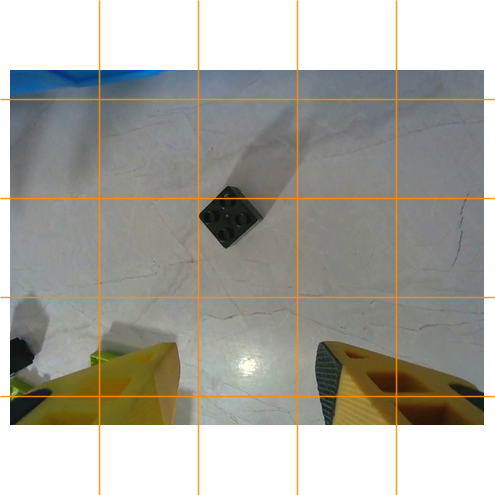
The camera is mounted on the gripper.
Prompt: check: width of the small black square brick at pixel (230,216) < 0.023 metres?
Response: No.

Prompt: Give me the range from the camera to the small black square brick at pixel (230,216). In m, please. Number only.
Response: 0.201

